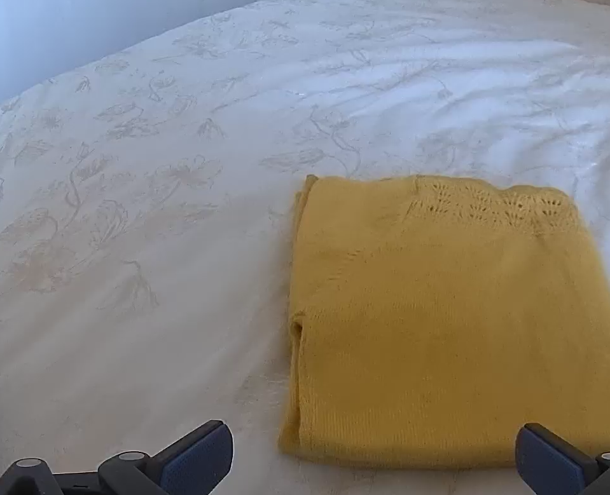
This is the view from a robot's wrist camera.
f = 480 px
Q1. So how far away from us is pixel (420, 157) in this picture (inches)?
A1. 17.0 inches

Q2. What is the distance between the camera and the white bedspread at (444, 85) (inches)?
A2. 22.3 inches

Q3. What distance is the yellow knitted garment at (457, 321) from the camera at (inches)?
A3. 9.0 inches

Q4. Distance, the yellow knitted garment at (457, 321) to the white bedspread at (444, 85) (inches)?
A4. 16.9 inches

Q5. Check whether pixel (192, 410) lies at a greater depth than pixel (184, 33). Write 1 for yes and 0 for no.
A5. 0

Q6. Depth estimate for pixel (353, 176), please. Report lengths in inches.
A6. 16.1 inches

